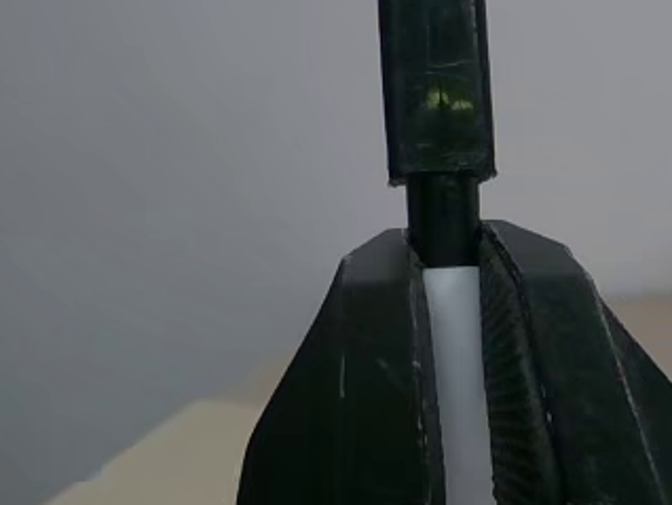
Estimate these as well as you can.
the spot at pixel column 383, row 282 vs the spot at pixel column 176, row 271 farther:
The spot at pixel column 176, row 271
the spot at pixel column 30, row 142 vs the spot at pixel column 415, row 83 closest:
The spot at pixel column 415, row 83
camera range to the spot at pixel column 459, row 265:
9.9 cm
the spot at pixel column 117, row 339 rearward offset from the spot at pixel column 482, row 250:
75.4 cm
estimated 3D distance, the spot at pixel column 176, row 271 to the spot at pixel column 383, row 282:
72.9 cm
